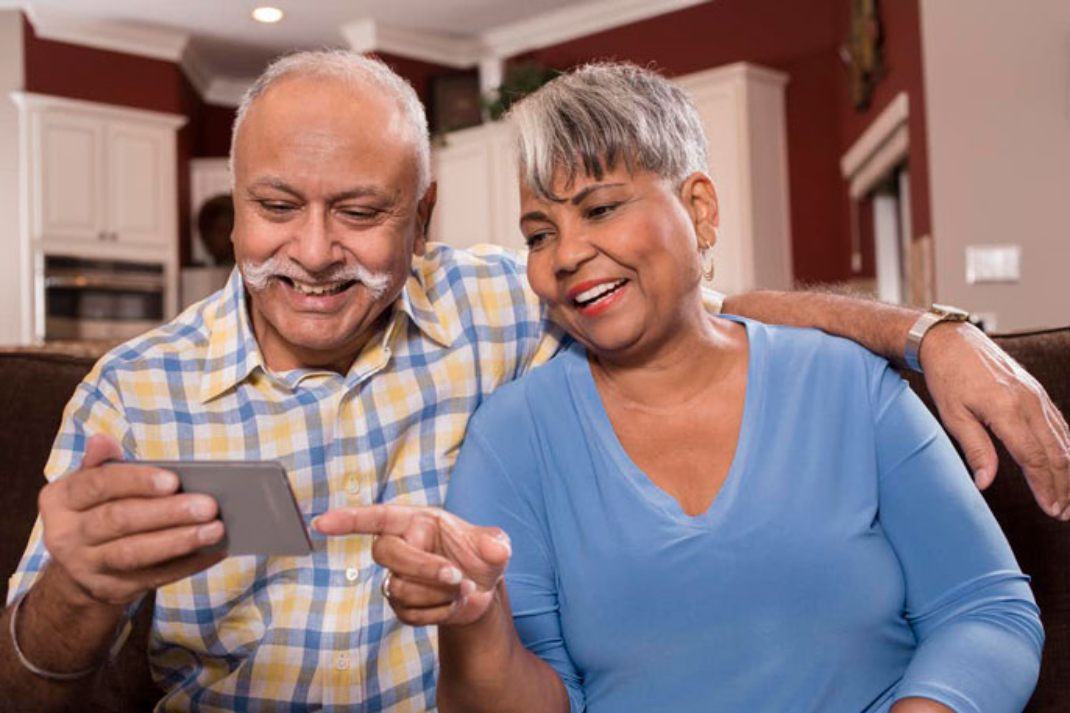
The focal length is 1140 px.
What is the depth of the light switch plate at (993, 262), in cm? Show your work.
Endpoints: (964, 264), (1021, 264)
Real size ≈ 20.7 cm
Size in the image = 1021 − 964 = 57 px
Depth = focal length × real size ÷ size in the image = 1140 × 20.7 ÷ 57 = 414.0 cm
